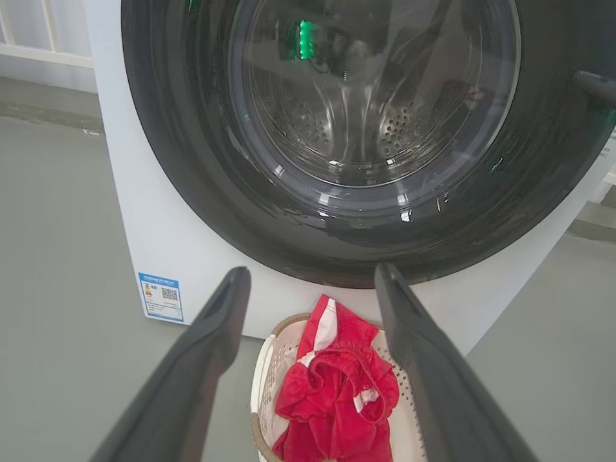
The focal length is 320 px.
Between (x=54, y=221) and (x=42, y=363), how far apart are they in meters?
0.412

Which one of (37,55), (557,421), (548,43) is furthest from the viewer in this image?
(37,55)

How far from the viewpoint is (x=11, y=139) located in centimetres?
103.5

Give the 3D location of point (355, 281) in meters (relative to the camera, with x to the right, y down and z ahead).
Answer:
(0.072, 0.076, 0.464)

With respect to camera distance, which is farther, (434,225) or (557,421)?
(557,421)

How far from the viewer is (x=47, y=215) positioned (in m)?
0.794

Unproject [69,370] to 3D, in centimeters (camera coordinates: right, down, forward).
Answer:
(-40.7, 23.9, 51.7)

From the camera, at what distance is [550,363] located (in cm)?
77.1

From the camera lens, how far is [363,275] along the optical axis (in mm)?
457

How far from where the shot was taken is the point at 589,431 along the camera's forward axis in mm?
628

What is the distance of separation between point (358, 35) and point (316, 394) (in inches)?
19.13

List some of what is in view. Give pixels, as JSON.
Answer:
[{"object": "white washing machine", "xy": [158, 223]}, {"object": "washing machine door", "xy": [374, 95]}]

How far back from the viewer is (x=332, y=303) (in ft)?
1.673

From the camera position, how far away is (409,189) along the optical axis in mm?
452

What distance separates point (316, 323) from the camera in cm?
50.2

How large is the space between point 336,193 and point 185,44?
25.9cm

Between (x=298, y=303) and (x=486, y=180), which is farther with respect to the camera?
(x=298, y=303)

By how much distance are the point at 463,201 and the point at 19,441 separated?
71.6cm
